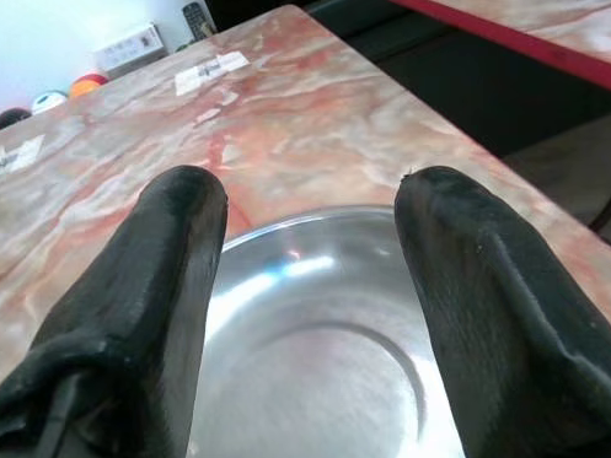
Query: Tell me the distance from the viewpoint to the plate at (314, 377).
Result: 21.4 centimeters
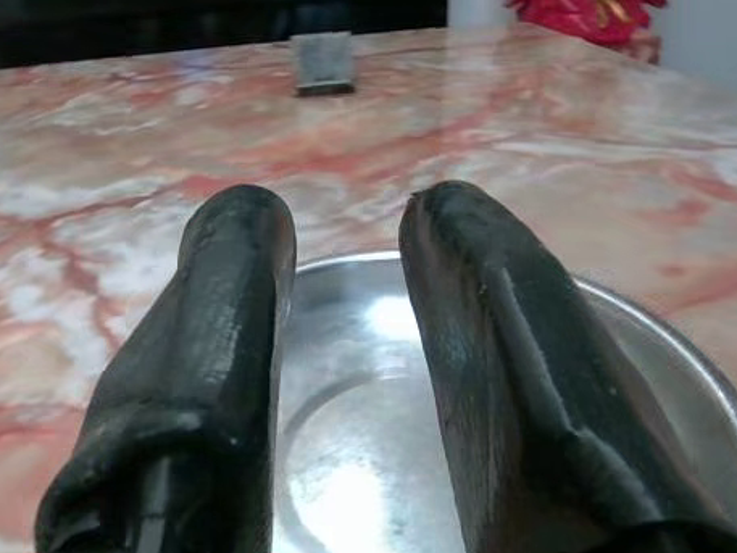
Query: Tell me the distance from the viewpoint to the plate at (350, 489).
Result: 22.1 centimeters
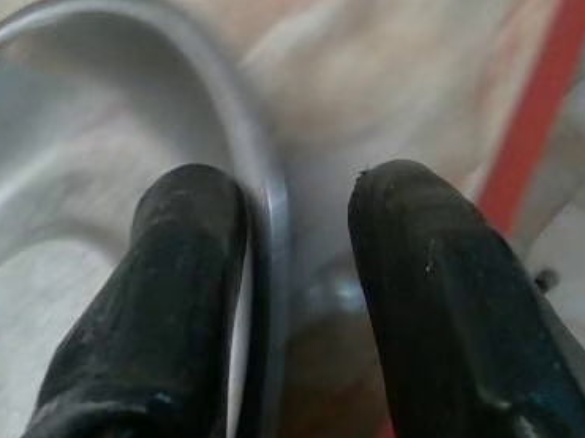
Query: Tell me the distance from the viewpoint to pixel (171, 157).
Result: 16.1 centimeters
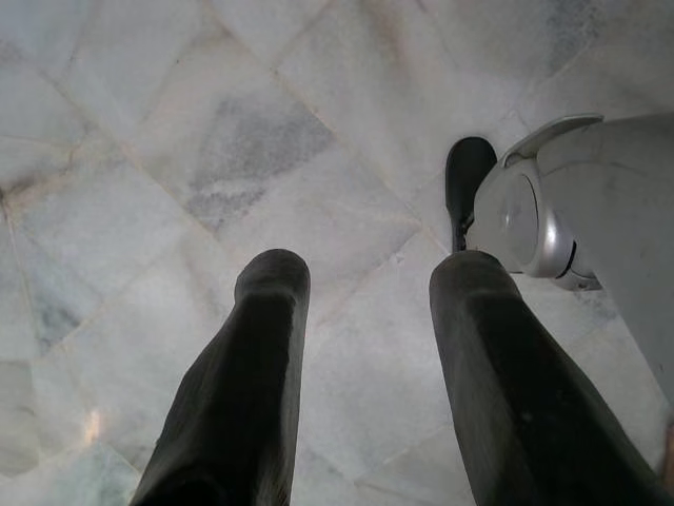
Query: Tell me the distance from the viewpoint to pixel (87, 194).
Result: 67.2 centimeters
